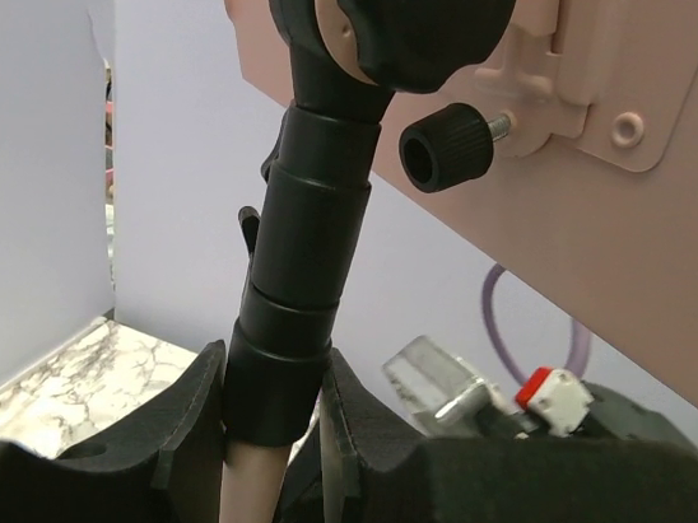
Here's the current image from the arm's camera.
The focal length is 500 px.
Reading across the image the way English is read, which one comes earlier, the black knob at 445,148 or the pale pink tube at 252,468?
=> the pale pink tube
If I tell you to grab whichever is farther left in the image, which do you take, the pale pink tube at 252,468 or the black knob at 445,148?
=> the pale pink tube
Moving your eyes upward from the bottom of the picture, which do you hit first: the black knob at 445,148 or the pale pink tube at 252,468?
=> the pale pink tube
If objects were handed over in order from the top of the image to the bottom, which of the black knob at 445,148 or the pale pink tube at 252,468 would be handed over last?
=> the pale pink tube
